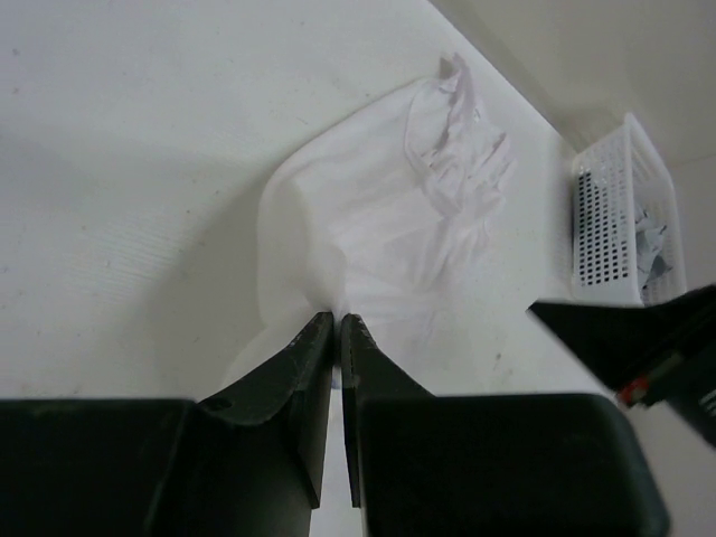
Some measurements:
the surface at [661, 288] further from lens than the surface at [453, 115] Yep.
Tell me how far into the scene the surface at [482, 59] sits, measured from the camera. I need it in mm. Leave out the unit. 623
Based on this photo, what's the distance between the surface at [661, 288] and the surface at [440, 280] (mm)? Leave out the unit. 559
Is it the surface at [539, 50] or the surface at [440, 280] that's farther from the camera? surface at [539, 50]
Please determine how far apart the surface at [453, 115] and the surface at [163, 270] are. I need it in mm. Leave out the unit. 413
